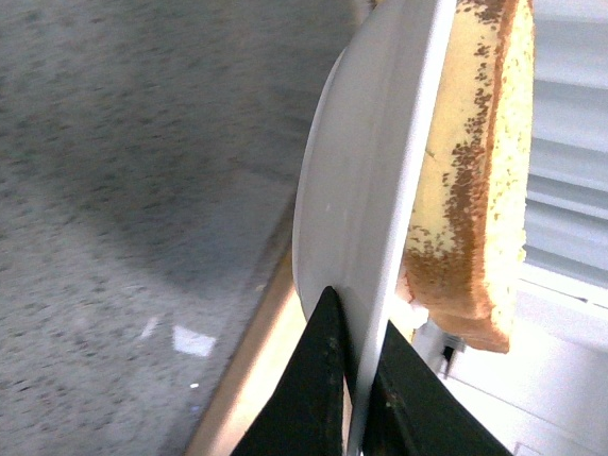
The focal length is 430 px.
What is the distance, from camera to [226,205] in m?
0.205

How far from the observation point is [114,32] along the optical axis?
128 millimetres

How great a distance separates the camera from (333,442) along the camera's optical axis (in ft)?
0.192

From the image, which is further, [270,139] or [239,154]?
[270,139]

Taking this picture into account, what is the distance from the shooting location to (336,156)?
0.324ft

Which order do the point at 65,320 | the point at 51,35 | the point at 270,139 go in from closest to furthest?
the point at 51,35, the point at 65,320, the point at 270,139

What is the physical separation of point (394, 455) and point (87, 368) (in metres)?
0.127

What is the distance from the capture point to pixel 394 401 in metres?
0.065

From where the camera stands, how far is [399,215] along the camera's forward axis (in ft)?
0.230

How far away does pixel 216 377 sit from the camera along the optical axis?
0.748 ft

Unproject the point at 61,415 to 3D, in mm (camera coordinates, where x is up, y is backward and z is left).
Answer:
(-65, -145, 84)

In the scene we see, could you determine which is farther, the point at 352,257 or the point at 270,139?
the point at 270,139

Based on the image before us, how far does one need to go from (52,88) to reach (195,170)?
70 mm

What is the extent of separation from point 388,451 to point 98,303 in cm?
11.7

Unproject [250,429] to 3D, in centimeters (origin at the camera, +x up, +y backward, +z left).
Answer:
(-2.9, -6.1, 0.8)

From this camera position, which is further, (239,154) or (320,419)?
(239,154)

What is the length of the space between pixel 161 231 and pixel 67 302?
1.77 inches

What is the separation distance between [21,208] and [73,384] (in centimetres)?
6.8

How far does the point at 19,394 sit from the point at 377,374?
0.117 metres

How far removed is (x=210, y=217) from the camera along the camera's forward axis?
0.643 feet

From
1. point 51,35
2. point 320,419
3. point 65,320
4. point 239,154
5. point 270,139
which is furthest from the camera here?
point 270,139

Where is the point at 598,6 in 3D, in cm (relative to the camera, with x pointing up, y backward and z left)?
(25.8, -49.2, -34.4)

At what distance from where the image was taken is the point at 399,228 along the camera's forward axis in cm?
7.0
